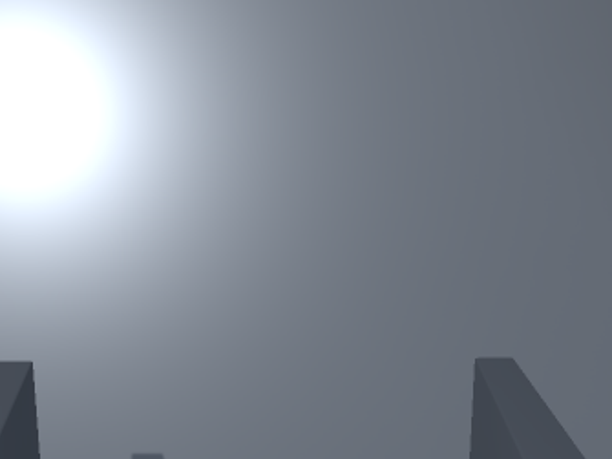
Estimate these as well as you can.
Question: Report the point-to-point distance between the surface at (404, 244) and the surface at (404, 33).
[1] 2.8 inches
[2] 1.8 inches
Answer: [2]

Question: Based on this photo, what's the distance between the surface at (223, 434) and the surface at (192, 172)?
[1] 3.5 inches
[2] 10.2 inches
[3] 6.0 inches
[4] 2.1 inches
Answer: [4]

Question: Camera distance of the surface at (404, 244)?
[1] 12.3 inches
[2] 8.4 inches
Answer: [2]

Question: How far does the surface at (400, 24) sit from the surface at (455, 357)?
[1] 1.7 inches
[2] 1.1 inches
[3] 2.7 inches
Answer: [3]

